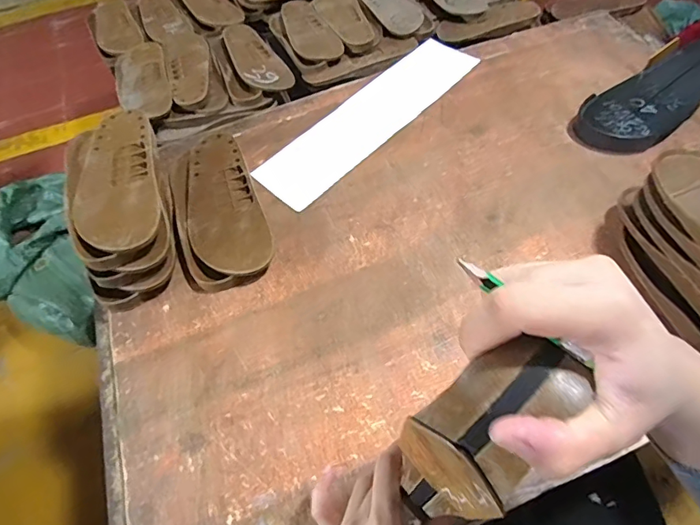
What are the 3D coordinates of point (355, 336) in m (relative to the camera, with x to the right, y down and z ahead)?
(0.006, 0.080, 0.498)

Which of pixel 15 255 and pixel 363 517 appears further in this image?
pixel 15 255

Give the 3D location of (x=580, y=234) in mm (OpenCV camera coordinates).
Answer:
(279, -34, 556)

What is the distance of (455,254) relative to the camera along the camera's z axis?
21.67 inches

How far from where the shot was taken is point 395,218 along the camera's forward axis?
57.9 centimetres

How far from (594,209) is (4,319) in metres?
1.376

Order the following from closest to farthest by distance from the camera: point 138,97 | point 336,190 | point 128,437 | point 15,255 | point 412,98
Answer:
1. point 128,437
2. point 336,190
3. point 412,98
4. point 138,97
5. point 15,255

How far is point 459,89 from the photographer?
2.279 feet

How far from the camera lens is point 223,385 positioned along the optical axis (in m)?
0.479

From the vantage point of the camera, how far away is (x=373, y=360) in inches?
19.02

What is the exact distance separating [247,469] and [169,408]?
0.105m

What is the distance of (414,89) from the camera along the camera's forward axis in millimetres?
691

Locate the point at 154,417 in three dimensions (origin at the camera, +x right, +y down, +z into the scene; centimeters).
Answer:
(-19.7, 15.6, 46.7)

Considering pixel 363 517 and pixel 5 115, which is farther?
pixel 5 115

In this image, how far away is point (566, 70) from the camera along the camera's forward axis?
71.3 centimetres

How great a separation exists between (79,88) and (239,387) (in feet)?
5.542

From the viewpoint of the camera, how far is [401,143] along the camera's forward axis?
2.135 ft

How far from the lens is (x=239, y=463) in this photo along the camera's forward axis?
1.446 ft

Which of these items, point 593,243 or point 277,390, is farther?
point 593,243

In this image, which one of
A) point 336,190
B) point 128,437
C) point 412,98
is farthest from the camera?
point 412,98

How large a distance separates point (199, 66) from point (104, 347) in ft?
2.189

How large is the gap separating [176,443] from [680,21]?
173.0 centimetres

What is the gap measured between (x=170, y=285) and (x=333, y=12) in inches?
31.05
